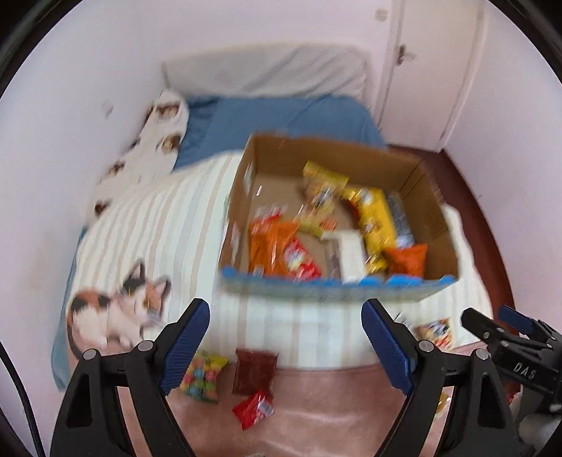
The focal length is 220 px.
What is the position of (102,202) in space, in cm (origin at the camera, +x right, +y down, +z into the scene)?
(-79.8, -12.4, 73.8)

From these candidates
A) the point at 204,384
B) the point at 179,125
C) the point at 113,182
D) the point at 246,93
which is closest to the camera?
the point at 204,384

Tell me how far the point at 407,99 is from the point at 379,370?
202.1 centimetres

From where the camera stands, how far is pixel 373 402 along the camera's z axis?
9.56 inches

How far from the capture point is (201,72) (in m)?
1.243

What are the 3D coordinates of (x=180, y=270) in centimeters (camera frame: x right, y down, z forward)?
(-16.5, 6.7, 33.1)

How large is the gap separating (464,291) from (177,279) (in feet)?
1.790

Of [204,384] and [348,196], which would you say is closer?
[204,384]

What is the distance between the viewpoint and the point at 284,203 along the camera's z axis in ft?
1.313

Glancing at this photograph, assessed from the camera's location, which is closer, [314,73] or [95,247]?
[95,247]

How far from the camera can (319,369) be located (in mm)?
271

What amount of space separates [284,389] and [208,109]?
1.588 m

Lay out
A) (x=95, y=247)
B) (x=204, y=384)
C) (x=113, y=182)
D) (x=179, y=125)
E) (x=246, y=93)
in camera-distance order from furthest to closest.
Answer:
(x=246, y=93)
(x=179, y=125)
(x=113, y=182)
(x=95, y=247)
(x=204, y=384)

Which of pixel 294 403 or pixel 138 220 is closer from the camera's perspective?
pixel 294 403

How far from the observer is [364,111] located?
4.178 ft

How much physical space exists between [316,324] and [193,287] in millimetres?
198

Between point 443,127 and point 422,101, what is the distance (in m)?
0.419

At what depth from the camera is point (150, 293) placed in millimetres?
310

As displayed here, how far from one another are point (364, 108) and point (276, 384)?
1.629 metres

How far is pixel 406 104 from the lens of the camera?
1479 millimetres

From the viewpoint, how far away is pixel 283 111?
128.0 centimetres

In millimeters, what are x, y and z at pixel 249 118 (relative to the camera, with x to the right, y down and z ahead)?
(-194, -682, 1237)

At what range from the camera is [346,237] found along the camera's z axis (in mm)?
344
